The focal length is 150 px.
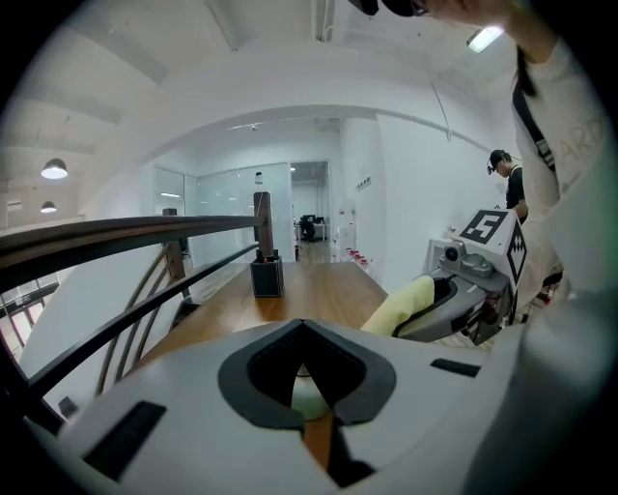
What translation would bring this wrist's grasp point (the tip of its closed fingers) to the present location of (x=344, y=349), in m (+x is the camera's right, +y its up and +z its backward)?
(0.010, 0.002, 0.045)

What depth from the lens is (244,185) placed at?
3.33 m

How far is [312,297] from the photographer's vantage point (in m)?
0.46

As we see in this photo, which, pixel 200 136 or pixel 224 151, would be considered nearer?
pixel 200 136

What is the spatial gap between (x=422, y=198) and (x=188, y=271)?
5225mm

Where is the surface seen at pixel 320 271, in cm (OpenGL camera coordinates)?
(5.2, -11.1, -69.5)

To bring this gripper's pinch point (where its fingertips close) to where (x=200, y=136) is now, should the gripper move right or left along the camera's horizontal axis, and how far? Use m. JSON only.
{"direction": "left", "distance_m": 1.463}

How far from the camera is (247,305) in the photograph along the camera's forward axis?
415 millimetres

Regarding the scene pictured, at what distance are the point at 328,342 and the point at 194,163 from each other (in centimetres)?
484.3

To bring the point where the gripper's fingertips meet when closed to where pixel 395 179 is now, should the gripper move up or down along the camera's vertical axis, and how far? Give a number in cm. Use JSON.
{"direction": "up", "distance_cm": 82.8}

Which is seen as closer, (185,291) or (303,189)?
(185,291)

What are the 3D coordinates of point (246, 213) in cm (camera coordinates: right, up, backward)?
(-157.8, 88.3, -346.8)

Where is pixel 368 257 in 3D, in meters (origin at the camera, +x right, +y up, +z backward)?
(0.913, -0.147, -2.160)

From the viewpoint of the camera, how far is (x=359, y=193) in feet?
7.60

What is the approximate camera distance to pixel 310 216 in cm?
480.8

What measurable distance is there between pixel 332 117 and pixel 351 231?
1.89 meters

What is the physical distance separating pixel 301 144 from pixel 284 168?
2.492ft

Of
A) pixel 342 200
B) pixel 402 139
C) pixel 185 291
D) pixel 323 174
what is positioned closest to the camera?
pixel 402 139

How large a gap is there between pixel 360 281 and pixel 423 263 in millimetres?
1639

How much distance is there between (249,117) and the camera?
4.198 ft

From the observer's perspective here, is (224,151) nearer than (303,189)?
Yes

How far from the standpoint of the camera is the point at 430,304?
0.405 ft

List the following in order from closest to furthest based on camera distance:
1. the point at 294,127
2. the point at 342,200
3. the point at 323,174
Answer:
the point at 342,200
the point at 294,127
the point at 323,174

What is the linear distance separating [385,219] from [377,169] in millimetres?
649

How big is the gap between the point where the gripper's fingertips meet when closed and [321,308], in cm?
30.8

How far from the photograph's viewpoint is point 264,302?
1.417 feet

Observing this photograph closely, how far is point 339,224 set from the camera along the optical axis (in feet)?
9.17
